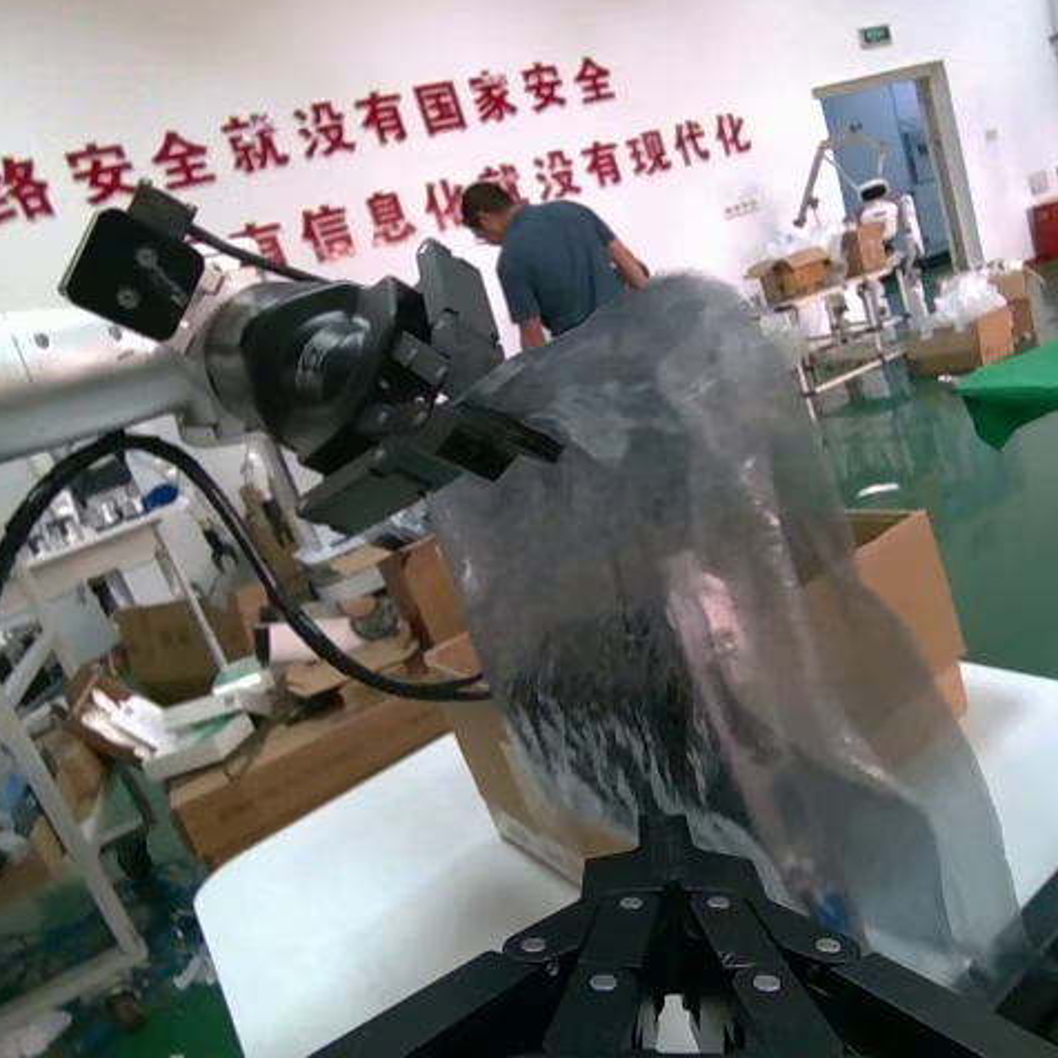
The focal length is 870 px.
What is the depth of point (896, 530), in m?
0.597
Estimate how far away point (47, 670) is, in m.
2.244
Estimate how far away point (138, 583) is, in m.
3.869
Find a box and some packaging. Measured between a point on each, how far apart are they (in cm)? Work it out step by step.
Box: pixel (987, 341), depth ~ 458.7 cm
Packaging: pixel (796, 274), depth ~ 479.1 cm
Difference across the image ~ 105.2 cm
Depth difference = 479.1 - 458.7 = 20.4 cm
Total distance = sqrt(difference across the image**2 + depth difference**2) = sqrt(105.2**2 + 20.4**2) = 107.2 cm
